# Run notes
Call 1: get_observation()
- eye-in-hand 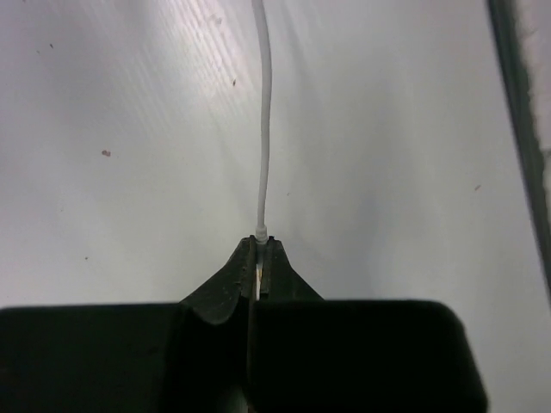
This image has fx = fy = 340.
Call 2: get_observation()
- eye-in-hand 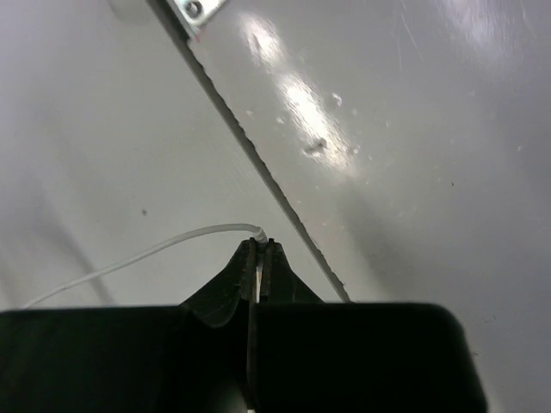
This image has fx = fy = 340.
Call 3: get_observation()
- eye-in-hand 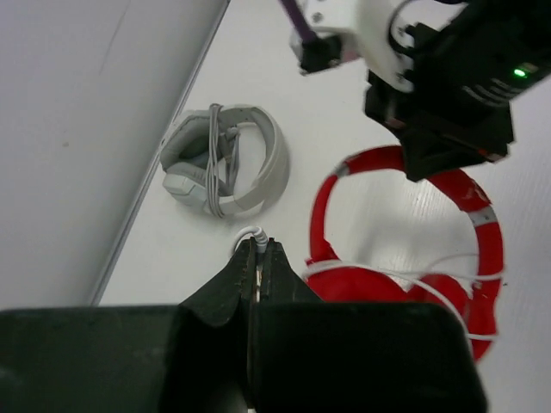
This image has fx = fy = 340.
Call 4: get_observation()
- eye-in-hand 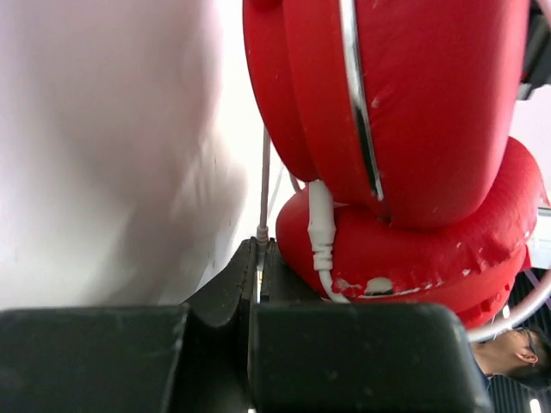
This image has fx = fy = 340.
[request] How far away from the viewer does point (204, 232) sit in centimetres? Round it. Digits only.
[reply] 14
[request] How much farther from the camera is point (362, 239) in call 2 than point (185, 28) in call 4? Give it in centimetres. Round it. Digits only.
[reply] 13
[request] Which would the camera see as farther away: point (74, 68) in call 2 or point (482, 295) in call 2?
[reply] point (74, 68) in call 2
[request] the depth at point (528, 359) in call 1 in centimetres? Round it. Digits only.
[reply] 24
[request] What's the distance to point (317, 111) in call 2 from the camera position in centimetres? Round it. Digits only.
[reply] 23
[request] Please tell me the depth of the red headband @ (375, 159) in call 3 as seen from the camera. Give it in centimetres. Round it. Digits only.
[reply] 28
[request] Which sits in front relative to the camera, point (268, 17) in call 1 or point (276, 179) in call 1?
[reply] point (268, 17) in call 1
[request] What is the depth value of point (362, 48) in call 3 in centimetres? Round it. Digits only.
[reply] 18
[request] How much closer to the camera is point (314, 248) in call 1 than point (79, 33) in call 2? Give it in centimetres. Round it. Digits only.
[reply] 8
